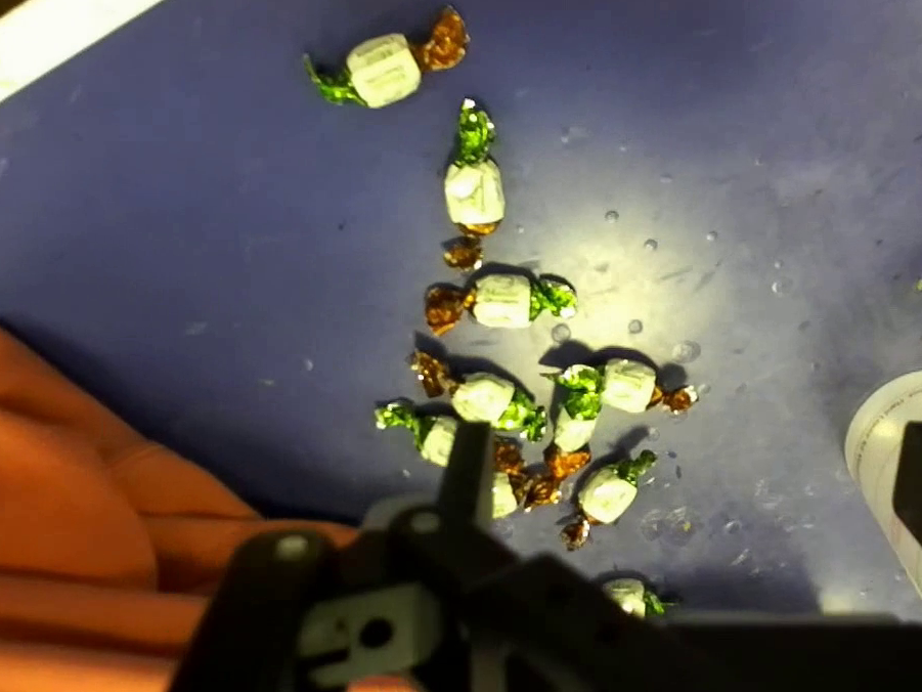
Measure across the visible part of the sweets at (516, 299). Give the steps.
Physical size ≈ 5.8 cm
Opposite edges: (425, 308), (575, 294)
Apparent size = √((575 - 425)² + (308 - 294)²) = 151 px
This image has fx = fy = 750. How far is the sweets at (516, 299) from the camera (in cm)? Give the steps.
Distance from the camera = focal length · physical size / apparent size = 750 · 5.8 / 151 = 28.8 cm
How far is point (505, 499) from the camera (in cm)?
31.6
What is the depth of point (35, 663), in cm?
21.4
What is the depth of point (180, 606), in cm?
24.6
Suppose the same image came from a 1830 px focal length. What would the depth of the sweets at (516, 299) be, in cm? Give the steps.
Distance from the camera = focal length · physical size / apparent size = 1830 · 5.8 / 151 = 70.3 cm
